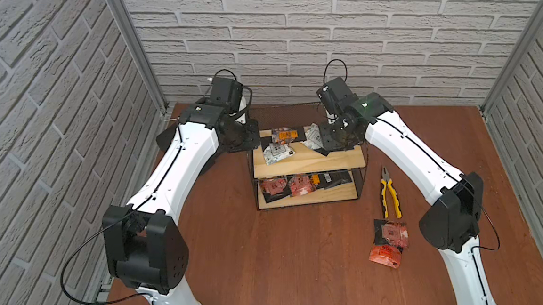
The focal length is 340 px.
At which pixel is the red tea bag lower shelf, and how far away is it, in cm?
(270, 186), 99.4 cm
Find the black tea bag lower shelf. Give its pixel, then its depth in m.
(327, 179), 1.010 m
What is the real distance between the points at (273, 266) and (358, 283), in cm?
21.8
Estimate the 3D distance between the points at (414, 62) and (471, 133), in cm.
31.5
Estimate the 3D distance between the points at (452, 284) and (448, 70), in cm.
73.5
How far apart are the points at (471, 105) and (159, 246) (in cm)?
116.3
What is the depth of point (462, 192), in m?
0.598
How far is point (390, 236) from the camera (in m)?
0.917
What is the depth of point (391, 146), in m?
0.610
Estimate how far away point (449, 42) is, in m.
1.068
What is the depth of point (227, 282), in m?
0.845
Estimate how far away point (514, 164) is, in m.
1.120
